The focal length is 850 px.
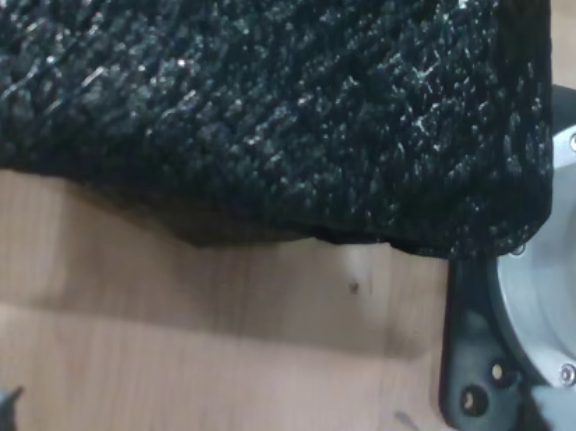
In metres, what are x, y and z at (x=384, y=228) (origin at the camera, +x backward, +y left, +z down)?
(-0.223, -0.025, 0.003)

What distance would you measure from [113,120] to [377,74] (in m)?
0.071

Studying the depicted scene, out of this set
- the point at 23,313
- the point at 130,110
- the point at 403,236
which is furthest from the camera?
the point at 23,313

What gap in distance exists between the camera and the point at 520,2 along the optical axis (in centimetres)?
25.5

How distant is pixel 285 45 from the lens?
0.216m

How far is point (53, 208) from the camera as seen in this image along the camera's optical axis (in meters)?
0.291

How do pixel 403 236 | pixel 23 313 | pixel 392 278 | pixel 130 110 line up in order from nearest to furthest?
pixel 130 110
pixel 403 236
pixel 23 313
pixel 392 278

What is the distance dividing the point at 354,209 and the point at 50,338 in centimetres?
12.5

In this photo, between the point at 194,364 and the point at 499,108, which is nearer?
the point at 499,108

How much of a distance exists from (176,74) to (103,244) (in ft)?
0.348

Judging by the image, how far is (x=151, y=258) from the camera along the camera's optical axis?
300 mm

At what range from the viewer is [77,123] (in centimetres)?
20.0

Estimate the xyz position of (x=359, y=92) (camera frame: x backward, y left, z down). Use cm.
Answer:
(-22.3, -1.9, -3.2)

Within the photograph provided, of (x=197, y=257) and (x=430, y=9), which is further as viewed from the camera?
(x=197, y=257)

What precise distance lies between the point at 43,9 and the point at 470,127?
0.386 feet

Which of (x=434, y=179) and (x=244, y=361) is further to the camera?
(x=244, y=361)

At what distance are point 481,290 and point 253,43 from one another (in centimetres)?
16.6

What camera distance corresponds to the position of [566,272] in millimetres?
321

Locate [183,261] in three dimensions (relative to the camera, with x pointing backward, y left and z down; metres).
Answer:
(-0.304, 0.037, 0.016)

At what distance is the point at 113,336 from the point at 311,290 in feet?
0.243

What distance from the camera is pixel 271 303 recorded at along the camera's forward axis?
31.3 cm

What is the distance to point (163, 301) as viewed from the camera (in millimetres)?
300

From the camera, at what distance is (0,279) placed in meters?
0.283
